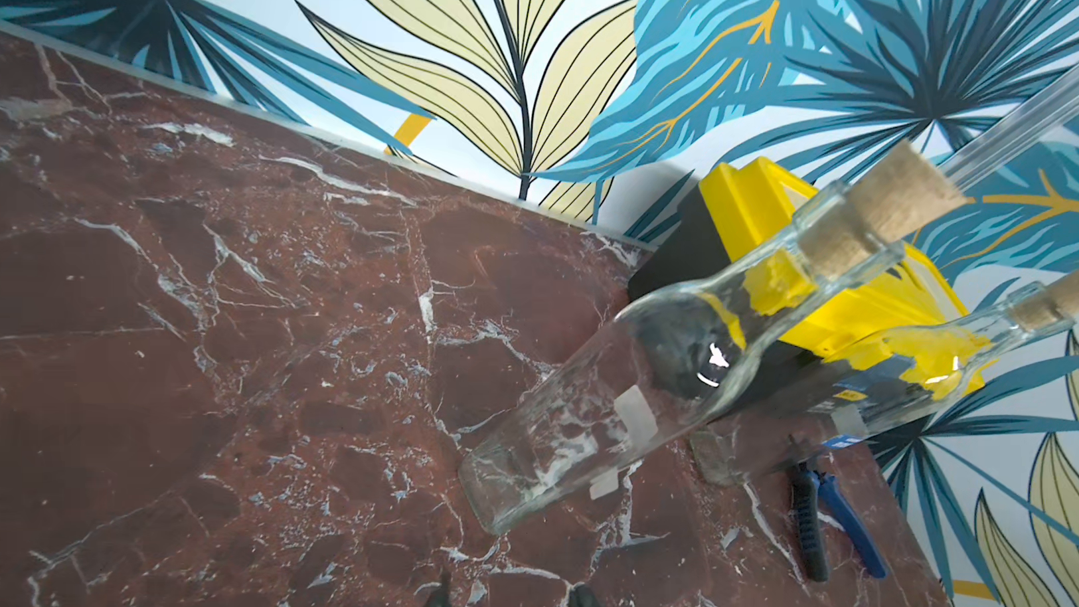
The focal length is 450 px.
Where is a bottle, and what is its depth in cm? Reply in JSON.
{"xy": [659, 373], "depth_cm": 17.9}
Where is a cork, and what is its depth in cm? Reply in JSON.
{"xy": [902, 193], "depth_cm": 12.4}
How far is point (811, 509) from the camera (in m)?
0.465
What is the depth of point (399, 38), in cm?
39.1
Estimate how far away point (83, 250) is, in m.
0.270
